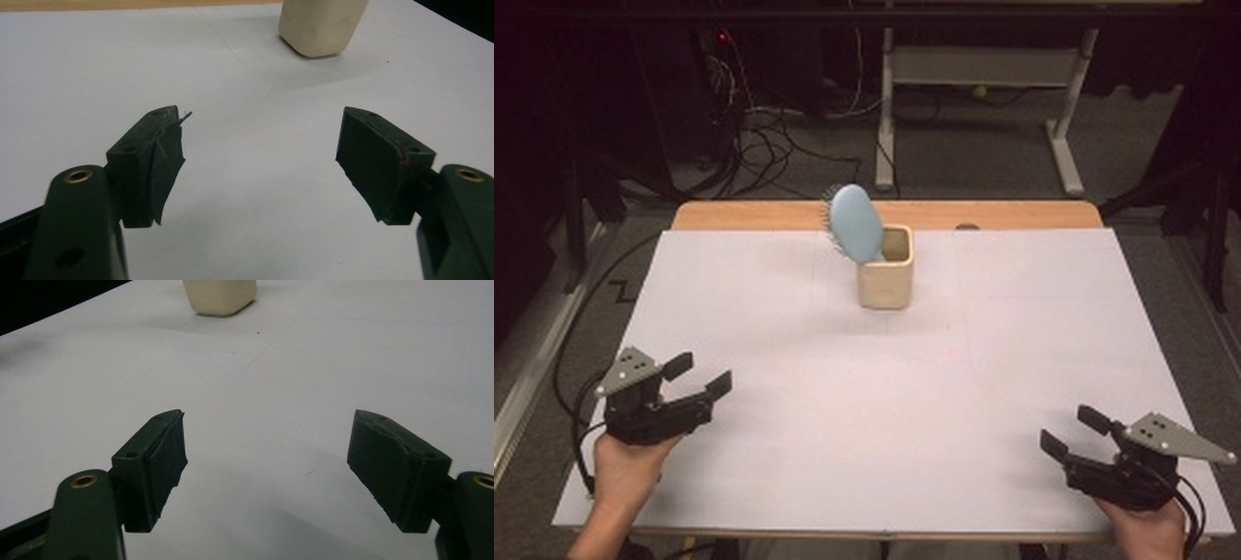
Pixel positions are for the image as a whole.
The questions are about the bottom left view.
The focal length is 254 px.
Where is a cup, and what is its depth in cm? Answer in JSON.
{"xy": [219, 295], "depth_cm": 31.6}
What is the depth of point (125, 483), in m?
0.07
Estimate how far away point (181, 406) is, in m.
0.21
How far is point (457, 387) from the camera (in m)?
0.17
